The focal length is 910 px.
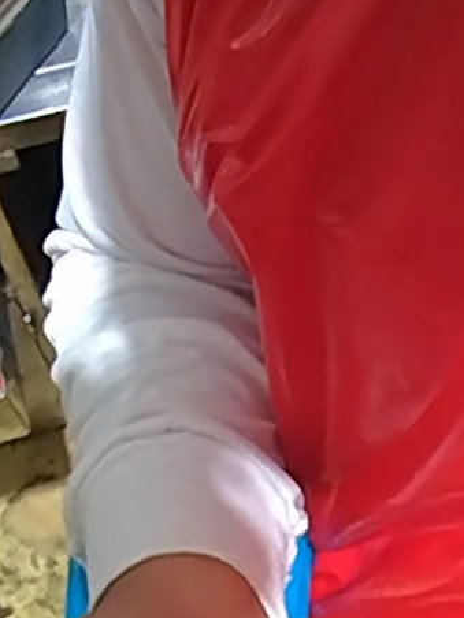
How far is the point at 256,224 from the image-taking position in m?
0.246

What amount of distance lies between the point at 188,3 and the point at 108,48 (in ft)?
0.234

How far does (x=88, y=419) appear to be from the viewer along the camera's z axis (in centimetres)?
31.8

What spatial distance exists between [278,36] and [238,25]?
0.010 metres

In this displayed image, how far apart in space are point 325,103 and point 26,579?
1.263 m

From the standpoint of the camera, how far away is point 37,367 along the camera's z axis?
114.5 centimetres

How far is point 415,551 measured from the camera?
0.971 feet

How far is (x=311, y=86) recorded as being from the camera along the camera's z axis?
0.213 m

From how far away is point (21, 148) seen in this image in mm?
673

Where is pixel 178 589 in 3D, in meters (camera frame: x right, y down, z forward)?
(-0.013, 0.066, 0.234)

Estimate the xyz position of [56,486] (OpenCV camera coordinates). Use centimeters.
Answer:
(-26.0, 25.6, 140.9)

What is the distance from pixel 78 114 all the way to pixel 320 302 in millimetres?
143

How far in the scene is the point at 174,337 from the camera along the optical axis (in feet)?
1.078

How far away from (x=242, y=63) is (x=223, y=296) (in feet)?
0.450

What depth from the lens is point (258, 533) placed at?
0.273m

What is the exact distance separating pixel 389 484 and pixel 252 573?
4.9cm

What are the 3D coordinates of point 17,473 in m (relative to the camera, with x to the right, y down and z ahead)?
(-0.318, 0.238, 1.403)

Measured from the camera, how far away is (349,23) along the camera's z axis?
7.98 inches
